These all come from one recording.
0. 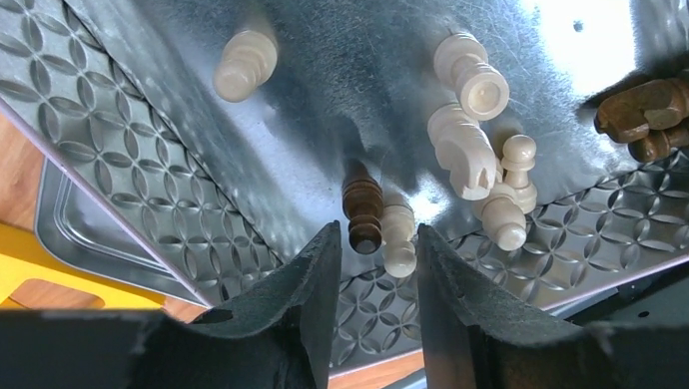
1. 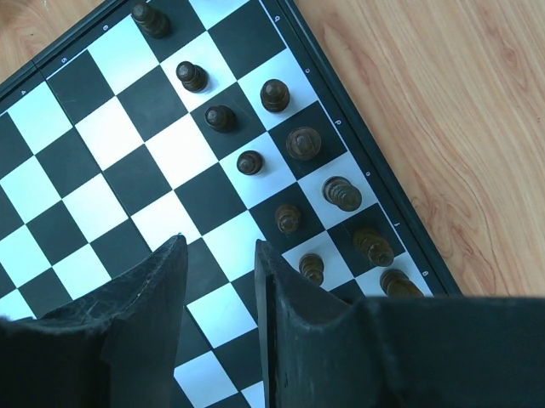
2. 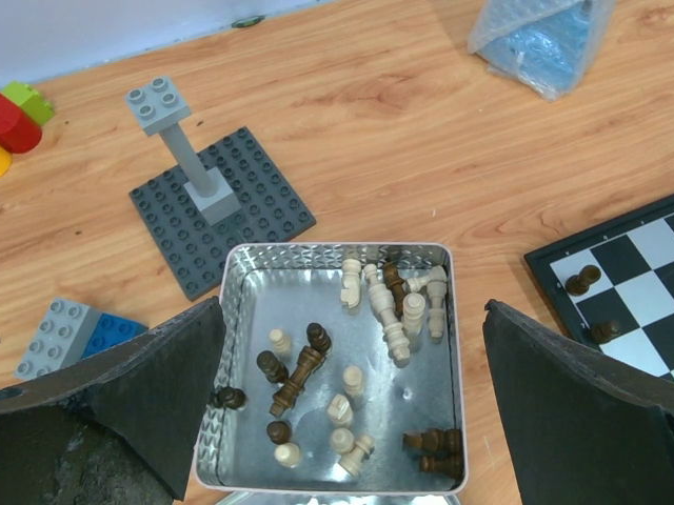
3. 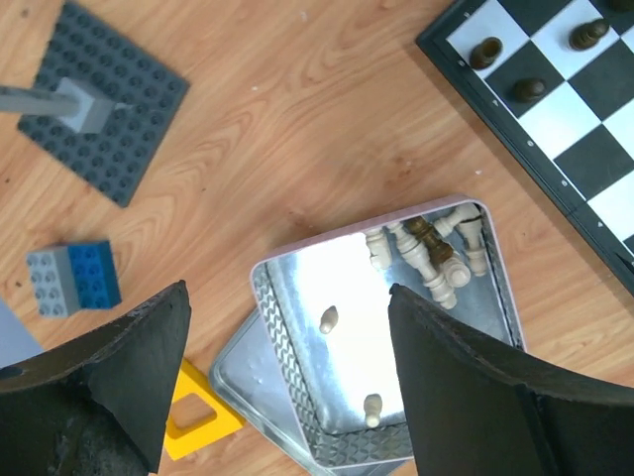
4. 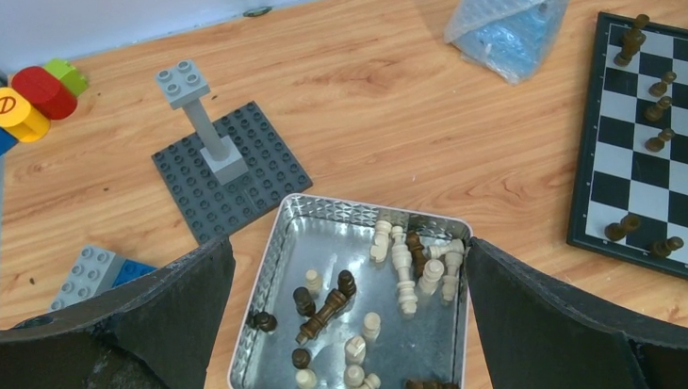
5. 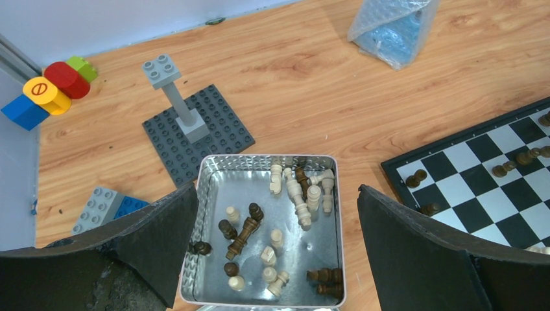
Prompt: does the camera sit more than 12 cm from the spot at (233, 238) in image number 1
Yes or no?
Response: yes

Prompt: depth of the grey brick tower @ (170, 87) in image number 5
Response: Close to 31.9 cm.

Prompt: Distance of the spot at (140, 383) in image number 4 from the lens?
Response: Looks like 8.5 cm.

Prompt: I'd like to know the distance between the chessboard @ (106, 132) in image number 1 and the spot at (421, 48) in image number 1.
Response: I get 20.5 cm.

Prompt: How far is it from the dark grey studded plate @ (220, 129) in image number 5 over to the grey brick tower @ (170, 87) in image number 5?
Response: Roughly 11.3 cm.

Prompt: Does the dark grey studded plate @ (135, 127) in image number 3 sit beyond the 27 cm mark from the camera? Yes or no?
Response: yes

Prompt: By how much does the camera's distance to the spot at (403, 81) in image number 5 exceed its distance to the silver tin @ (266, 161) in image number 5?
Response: The gap is 8.4 cm.

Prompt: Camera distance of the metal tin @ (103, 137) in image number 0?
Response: The metal tin @ (103, 137) in image number 0 sits about 12.2 cm away.

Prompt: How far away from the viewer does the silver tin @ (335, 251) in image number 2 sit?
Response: The depth is 36.2 cm.

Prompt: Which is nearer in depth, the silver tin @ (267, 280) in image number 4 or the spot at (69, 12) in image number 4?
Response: The closer one is the silver tin @ (267, 280) in image number 4.

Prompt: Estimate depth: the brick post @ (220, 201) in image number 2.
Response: About 38.8 cm from the camera.

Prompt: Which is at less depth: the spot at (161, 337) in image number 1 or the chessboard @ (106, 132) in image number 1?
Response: The spot at (161, 337) in image number 1 is nearer the lens.

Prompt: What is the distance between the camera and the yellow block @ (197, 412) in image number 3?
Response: 42.3 cm or so.

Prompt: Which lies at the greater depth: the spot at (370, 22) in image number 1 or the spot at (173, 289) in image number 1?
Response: Probably the spot at (370, 22) in image number 1.

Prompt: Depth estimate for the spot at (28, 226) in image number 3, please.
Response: Roughly 41.2 cm from the viewpoint.

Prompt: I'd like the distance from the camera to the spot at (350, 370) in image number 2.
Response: 31.9 cm or so.

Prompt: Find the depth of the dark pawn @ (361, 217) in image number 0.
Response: The dark pawn @ (361, 217) in image number 0 sits about 15.3 cm away.

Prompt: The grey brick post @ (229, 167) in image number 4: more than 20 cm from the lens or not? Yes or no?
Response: yes

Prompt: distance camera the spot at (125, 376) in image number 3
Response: Close to 8.8 cm.

